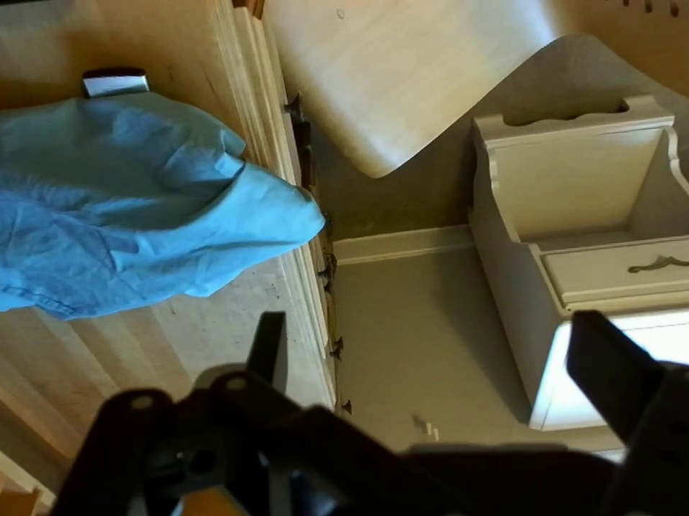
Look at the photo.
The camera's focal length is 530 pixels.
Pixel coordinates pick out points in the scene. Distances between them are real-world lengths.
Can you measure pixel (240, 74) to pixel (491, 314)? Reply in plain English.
Just about 1.08 meters.
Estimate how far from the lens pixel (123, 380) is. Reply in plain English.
Roughly 0.77 meters from the viewpoint.
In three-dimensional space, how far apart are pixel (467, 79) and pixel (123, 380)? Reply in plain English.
0.70 meters
